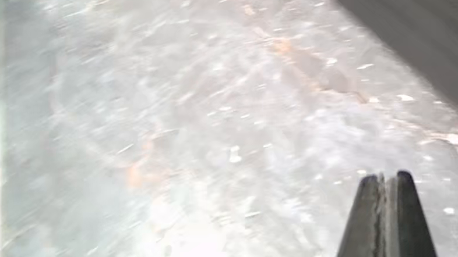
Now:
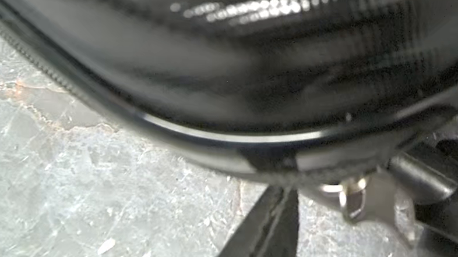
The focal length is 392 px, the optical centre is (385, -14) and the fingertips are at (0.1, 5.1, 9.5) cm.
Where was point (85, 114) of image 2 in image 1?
[339, 79]
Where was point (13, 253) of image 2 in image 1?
[287, 183]
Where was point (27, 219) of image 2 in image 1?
[297, 158]
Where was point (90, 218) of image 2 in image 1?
[346, 173]
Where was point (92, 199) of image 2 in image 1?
[347, 157]
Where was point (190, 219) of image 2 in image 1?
[432, 203]
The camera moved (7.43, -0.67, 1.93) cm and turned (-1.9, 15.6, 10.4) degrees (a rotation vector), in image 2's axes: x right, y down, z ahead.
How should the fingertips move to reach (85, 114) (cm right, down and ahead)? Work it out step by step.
Same point in image 1: (339, 79)
Lens distortion: small
With the camera's turn undone = (339, 79) rotated by (1.9, -15.6, -10.4) degrees = (244, 88)
Parallax in x = 244 - 85 = 159 px
Pixels from centre = 244 - 385 = -141 px
Depth = (focal length · move right - pixels from centre · move ahead) / parallax = (392 · 7.43 - (-141) · 1.93) / 159 = (2912.56 - (-272.13)) / 159 = 3184.69 / 159 = 20.0 cm
Right of the camera ≈ -15.3 cm
Down from the camera ≈ 6.1 cm
From the fingertips = (right, down, depth) - fingertips = (-15.3, 6.1, 20.0) - (0.1, 5.1, 9.5) = (-15.4, 1.0, 10.5) cm
Would closing now pinch that exact spot? no
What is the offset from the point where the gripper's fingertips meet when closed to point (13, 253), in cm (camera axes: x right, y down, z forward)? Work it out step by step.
Same point in image 1: (287, 183)
Lens distortion: small
With the camera's turn undone = (287, 183) rotated by (1.9, -15.6, -10.4) degrees = (207, 211)
Parallax in x = 207 - 13 = 194 px
Pixels from centre = 207 - 385 = -178 px
Depth = (focal length · move right - pixels from centre · move ahead) / parallax = (392 · 7.43 - (-178) · 1.93) / 194 = (2912.56 - (-343.54)) / 194 = 3256.1 / 194 = 16.8 cm
Right of the camera ≈ -16.0 cm
Down from the camera ≈ 10.7 cm
From the fingertips = (right, down, depth) - fingertips = (-16.0, 10.7, 16.8) - (0.1, 5.1, 9.5) = (-16.1, 5.6, 7.3) cm
Would closing now pinch that exact spot? no
